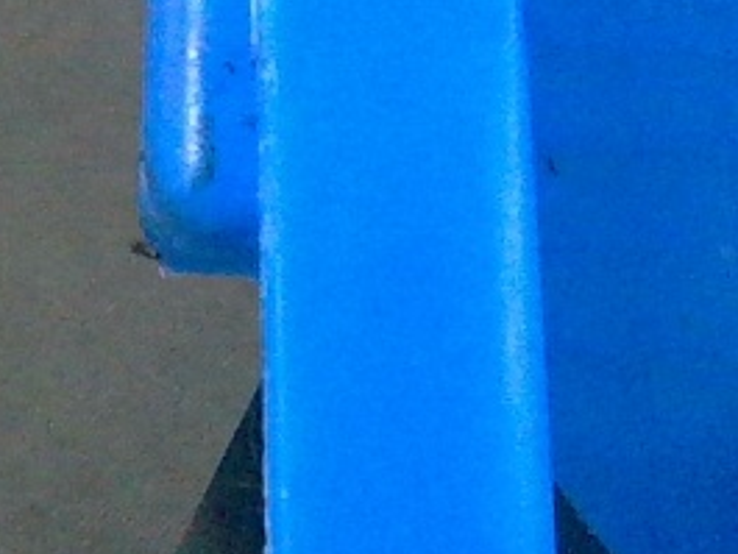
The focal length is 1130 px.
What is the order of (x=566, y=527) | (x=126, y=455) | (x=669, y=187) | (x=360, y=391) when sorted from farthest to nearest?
(x=126, y=455)
(x=669, y=187)
(x=566, y=527)
(x=360, y=391)

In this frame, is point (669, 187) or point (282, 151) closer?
point (282, 151)

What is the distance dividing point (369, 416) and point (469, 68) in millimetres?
21

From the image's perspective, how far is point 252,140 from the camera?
7.9 cm

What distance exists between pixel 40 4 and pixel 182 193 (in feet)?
1.36

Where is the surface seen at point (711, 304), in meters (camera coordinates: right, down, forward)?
(0.066, 0.005, 0.228)

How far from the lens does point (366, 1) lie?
0.212 feet

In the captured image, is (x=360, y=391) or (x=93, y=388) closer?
(x=360, y=391)

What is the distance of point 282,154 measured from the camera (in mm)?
64

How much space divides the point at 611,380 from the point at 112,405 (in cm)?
23.0

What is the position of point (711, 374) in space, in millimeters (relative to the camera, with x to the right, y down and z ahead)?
(66, 18, 227)

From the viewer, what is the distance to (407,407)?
64 mm

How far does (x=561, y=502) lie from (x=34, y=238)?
1.163 feet

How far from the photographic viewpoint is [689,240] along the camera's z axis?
229 mm

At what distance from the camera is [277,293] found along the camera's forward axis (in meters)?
0.06

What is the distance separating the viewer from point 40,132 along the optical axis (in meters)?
0.43

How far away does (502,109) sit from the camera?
6.5cm

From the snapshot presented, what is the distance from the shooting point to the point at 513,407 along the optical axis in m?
0.07

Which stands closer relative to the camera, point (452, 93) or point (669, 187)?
point (452, 93)

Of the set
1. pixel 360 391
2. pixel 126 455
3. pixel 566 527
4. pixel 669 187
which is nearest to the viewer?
pixel 360 391

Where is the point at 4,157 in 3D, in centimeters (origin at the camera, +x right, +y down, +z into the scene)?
(-14.1, -4.6, 42.2)
